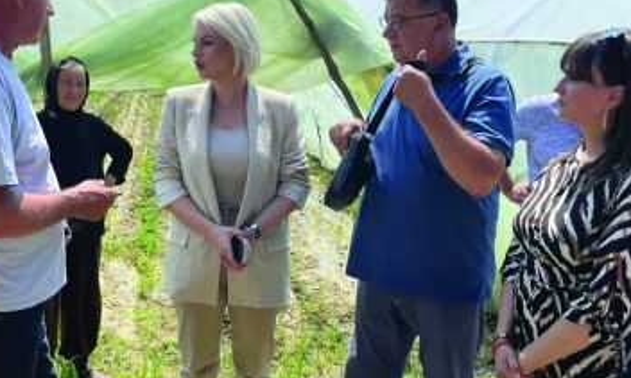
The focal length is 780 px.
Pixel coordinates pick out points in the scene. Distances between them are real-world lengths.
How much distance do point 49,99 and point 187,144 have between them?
1.22m

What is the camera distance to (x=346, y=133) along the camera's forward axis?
8.45 ft

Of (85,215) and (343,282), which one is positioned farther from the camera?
(343,282)

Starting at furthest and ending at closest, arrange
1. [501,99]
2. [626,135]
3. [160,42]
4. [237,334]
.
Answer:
[160,42]
[237,334]
[501,99]
[626,135]

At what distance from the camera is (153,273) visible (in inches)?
216

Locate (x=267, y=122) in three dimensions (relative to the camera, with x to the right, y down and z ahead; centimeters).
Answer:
(-16, -22, 262)

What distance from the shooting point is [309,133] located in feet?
24.5

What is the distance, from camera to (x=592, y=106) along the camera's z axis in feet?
6.03

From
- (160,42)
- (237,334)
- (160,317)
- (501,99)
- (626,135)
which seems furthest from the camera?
(160,317)

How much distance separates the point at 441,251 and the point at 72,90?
1.97 meters

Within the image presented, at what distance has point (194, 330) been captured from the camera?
263cm

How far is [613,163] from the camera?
1.78 meters

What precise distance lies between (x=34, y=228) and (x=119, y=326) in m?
3.11

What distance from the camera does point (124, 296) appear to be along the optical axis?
17.0ft

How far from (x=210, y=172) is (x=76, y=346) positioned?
5.39 feet

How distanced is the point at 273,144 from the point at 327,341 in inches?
90.3

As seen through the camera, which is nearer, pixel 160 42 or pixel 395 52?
pixel 395 52

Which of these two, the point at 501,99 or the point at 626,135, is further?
the point at 501,99

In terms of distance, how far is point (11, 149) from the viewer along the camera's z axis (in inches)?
68.6

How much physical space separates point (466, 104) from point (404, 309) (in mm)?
644

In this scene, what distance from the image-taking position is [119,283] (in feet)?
17.6

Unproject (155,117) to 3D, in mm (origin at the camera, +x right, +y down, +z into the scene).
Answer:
(-1963, -877, 9506)

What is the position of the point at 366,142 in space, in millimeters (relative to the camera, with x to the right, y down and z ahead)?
(160, -146, 2467)
